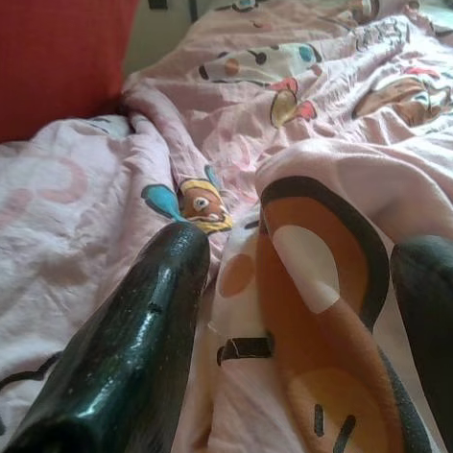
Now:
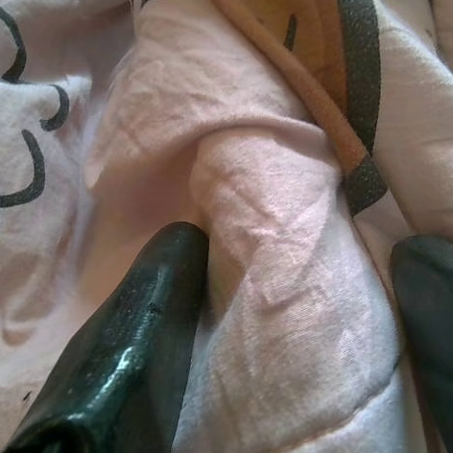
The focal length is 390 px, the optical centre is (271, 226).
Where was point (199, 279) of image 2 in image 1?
on the gripper
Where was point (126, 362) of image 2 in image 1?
on the gripper
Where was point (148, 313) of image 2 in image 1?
on the gripper
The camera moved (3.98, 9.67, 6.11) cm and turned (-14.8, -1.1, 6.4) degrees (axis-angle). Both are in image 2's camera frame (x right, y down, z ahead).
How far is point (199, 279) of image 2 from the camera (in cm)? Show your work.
Match in image 1: it moves with the camera, so can't triangulate
Depth by eye: about 9.1 cm
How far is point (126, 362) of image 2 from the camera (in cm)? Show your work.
Match in image 1: it moves with the camera, so can't triangulate
Depth by eye: about 5.6 cm
